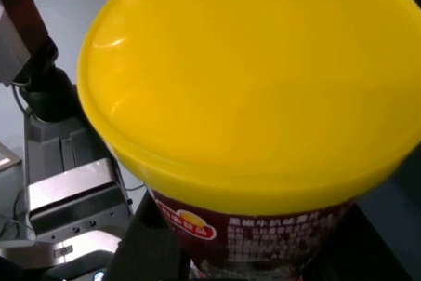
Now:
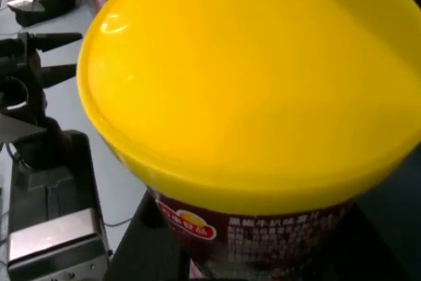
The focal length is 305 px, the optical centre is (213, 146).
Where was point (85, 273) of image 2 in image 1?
[105, 221]
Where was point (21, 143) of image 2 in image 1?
[30, 93]
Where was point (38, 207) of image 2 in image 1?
[53, 160]
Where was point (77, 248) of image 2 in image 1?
[96, 197]
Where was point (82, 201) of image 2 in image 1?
[96, 152]
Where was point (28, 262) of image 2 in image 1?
[48, 212]
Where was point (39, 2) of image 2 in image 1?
out of view
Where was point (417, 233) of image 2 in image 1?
out of view
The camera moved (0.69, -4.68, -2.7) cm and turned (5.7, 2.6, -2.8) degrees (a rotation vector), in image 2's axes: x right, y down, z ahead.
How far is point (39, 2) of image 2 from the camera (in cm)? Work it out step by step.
In image 1: out of view, so can't triangulate
Depth ≈ 285.4 cm
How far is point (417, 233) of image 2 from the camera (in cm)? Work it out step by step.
In image 1: out of view, so can't triangulate
Depth ≈ 35.7 cm
